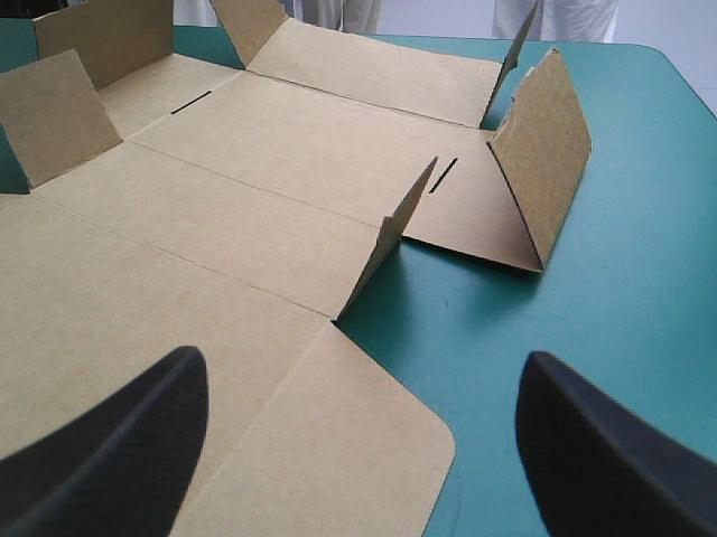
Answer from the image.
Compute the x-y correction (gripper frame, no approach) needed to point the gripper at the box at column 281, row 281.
Left: 5.3 centimeters and down: 8.4 centimeters.
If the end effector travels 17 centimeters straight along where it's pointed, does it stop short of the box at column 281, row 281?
Yes.
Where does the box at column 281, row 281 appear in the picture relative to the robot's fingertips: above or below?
Above.
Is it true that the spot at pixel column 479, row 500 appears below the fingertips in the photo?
Yes.
